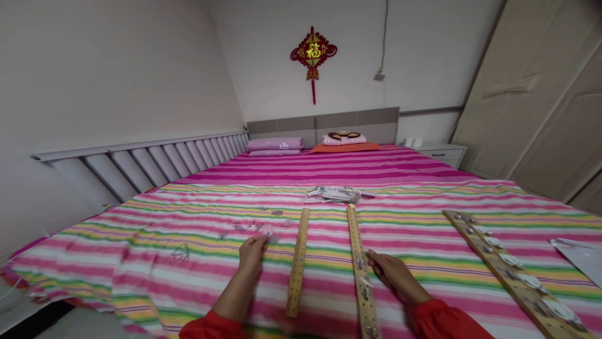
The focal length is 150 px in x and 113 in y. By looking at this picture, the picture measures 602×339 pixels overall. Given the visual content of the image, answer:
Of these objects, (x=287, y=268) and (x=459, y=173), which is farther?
(x=459, y=173)

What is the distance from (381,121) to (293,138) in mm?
1150

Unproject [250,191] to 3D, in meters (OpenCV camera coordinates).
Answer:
(-0.262, 0.163, 0.889)

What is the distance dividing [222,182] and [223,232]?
59.8 cm

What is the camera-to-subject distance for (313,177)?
1034mm

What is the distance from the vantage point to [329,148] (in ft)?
5.665

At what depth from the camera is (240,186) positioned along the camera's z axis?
3.207ft

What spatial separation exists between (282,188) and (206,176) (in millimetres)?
764

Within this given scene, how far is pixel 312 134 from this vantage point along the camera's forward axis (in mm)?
2092

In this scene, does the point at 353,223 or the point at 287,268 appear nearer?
the point at 287,268

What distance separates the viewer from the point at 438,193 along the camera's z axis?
0.699 m

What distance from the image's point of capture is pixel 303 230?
20.51 inches

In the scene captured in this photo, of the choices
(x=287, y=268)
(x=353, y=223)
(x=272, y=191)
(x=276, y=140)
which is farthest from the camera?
(x=276, y=140)

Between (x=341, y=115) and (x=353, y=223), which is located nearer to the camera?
(x=353, y=223)

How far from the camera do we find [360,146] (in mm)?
1724

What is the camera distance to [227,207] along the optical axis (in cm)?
74.8

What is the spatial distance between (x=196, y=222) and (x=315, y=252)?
532 millimetres

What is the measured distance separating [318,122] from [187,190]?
1.805m

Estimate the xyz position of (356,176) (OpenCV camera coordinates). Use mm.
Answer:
(425, 43, 1003)

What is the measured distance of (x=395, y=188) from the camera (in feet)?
2.559

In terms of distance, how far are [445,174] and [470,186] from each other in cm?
25.3

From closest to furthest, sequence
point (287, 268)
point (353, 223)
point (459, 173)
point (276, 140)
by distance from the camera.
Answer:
point (287, 268) < point (353, 223) < point (459, 173) < point (276, 140)

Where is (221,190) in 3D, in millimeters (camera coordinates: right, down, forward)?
(-467, 161, 949)
